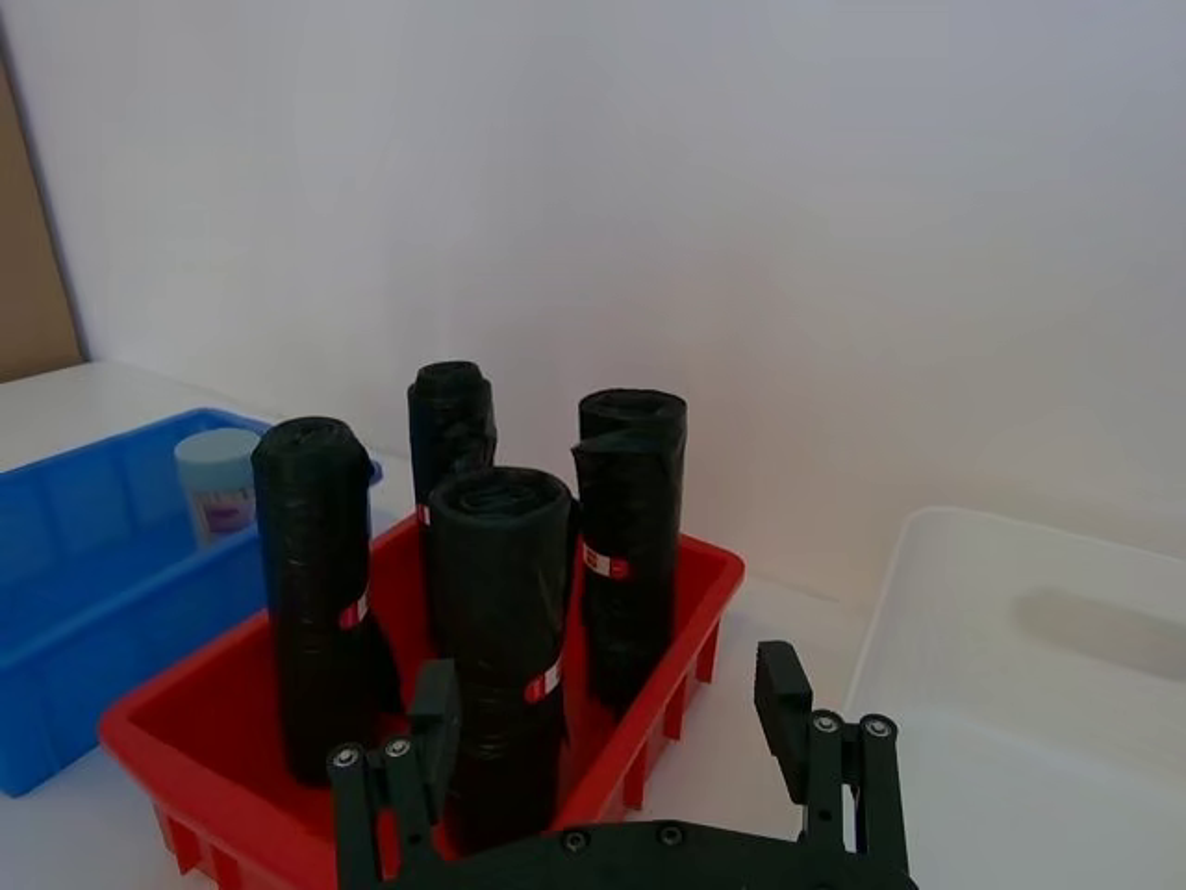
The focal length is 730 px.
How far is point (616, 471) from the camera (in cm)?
30.6
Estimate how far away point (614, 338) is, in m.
0.48
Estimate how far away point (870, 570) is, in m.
0.46
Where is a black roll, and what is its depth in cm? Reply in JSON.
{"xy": [627, 455], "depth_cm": 30.2}
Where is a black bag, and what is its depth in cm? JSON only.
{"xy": [336, 666], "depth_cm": 29.6}
